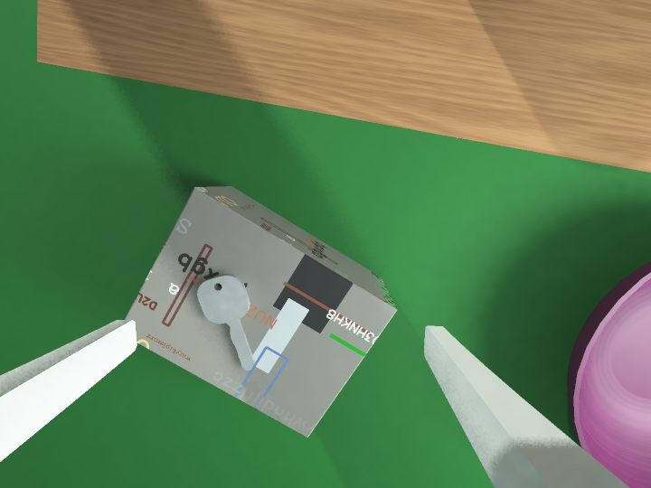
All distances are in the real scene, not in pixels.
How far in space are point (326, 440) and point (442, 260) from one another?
165 mm

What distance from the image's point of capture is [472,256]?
0.731ft

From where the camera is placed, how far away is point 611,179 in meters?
0.211

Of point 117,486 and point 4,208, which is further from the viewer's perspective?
point 117,486

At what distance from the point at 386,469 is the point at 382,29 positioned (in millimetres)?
314

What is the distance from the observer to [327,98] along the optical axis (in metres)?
0.206

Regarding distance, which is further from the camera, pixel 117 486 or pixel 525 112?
pixel 117 486

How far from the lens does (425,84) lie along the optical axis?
0.203 meters

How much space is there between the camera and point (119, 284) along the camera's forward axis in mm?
233

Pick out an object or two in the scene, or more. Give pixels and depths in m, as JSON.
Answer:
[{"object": "key", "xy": [228, 310], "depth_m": 0.167}, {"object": "box", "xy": [285, 317], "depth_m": 0.170}]

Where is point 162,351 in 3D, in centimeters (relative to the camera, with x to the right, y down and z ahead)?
(-8.8, 5.8, 17.5)

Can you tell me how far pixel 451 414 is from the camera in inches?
9.65

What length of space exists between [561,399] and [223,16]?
1.152ft

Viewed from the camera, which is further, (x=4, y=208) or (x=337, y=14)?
(x=4, y=208)

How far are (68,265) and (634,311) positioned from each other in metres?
0.396

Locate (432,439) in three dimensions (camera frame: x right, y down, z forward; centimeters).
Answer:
(8.2, 15.0, 25.0)

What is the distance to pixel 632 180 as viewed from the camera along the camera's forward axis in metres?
0.211

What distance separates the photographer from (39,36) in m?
0.204
